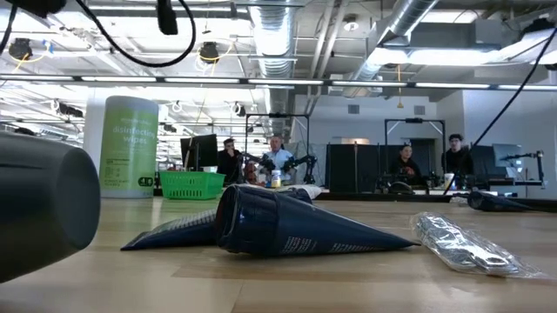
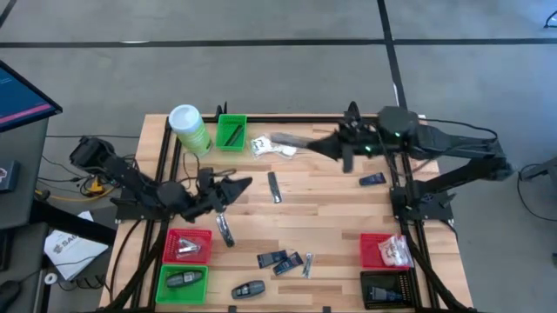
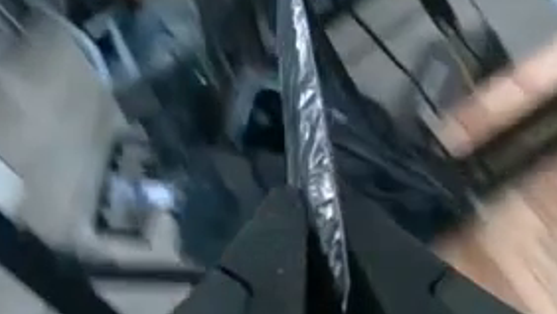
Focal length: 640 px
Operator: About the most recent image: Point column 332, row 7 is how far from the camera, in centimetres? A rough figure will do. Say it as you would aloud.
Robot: one hundred three centimetres
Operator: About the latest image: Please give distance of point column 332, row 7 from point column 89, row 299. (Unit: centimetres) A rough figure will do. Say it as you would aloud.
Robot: fifty-nine centimetres
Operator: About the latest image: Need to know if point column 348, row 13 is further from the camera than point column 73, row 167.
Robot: no
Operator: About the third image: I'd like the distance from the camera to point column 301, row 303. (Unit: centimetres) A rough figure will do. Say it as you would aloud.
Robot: seven centimetres
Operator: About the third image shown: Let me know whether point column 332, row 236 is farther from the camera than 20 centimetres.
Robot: no
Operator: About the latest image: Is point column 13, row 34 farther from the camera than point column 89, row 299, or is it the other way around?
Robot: point column 13, row 34
